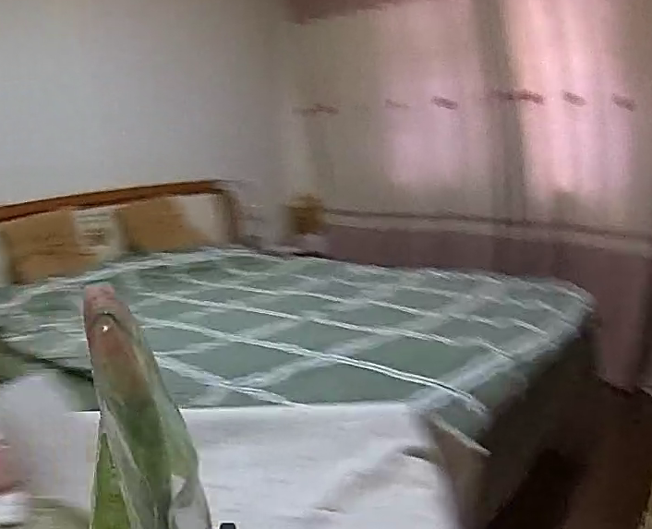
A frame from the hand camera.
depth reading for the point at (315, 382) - 1.19 m
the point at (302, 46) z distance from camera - 3.77 m
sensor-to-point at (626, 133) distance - 2.63 m
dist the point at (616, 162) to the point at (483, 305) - 1.47 m
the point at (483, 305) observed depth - 1.87 m
